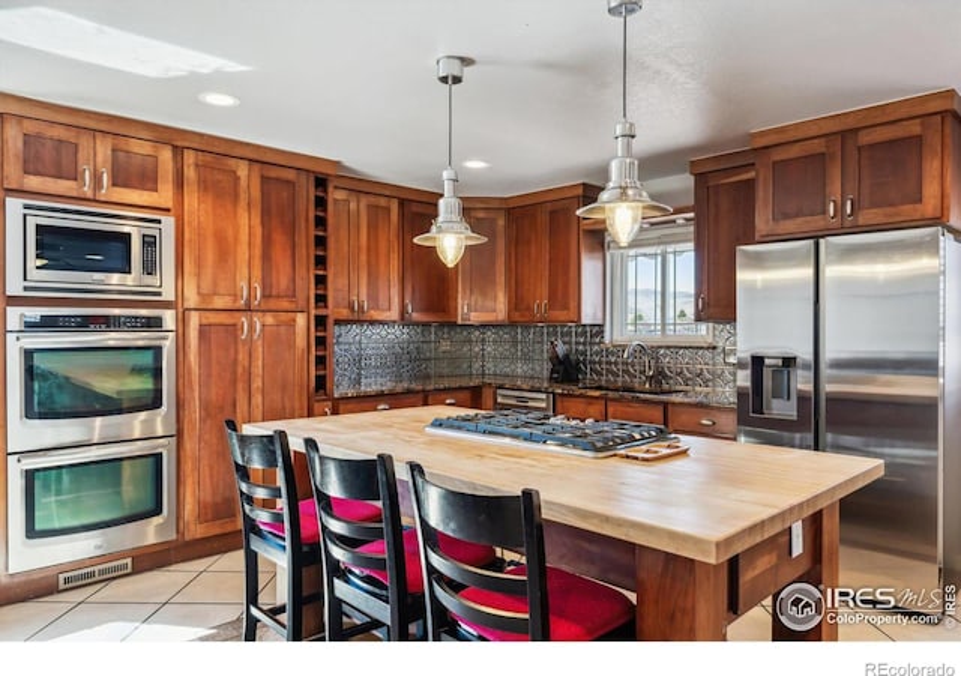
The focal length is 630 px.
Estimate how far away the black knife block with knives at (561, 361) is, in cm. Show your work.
Endpoints: (561, 339), (562, 384)
Real size ≈ 35.4 cm
Apparent size = √((562 − 561)² + (384 − 339)²) = 45 px
Depth = focal length × real size / apparent size = 630 × 35.4 / 45 = 495.6 cm
